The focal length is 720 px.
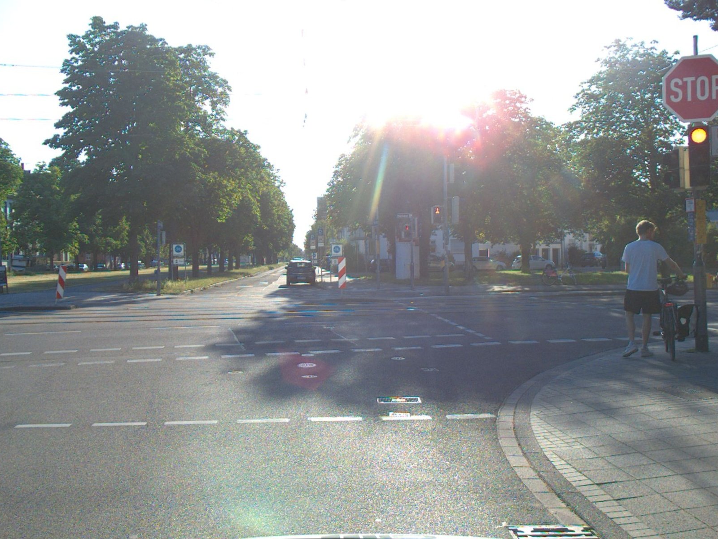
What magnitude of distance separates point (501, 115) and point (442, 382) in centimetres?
2578

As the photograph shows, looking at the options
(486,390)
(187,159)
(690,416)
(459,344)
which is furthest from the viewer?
(187,159)

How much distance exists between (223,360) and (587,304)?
12.2 m

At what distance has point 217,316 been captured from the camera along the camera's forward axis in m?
18.3

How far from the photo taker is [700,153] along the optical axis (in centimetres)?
3290

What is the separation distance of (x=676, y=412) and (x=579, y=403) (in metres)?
1.00

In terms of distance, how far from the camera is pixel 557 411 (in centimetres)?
732

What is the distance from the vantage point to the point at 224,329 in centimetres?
1495

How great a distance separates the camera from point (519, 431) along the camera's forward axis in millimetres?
6731

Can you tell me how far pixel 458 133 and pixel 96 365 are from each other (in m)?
25.3

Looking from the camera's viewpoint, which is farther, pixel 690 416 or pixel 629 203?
pixel 629 203

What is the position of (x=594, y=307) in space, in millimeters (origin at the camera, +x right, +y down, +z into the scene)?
(6101, 932, 18926)

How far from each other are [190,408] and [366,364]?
11.4ft

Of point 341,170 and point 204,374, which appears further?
point 341,170

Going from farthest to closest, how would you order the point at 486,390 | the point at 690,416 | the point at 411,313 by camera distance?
the point at 411,313, the point at 486,390, the point at 690,416

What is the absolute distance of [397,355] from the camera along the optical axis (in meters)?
11.4

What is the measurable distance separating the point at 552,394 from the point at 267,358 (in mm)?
4606

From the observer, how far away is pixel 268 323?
16.0m

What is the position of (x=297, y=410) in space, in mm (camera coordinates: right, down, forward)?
(-630, 1374, 7411)

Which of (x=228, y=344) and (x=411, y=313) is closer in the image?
(x=228, y=344)

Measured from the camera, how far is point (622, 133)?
3663cm

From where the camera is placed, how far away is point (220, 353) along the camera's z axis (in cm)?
1160

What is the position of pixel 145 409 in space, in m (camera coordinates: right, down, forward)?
(-2.23, 1.39, 7.51)
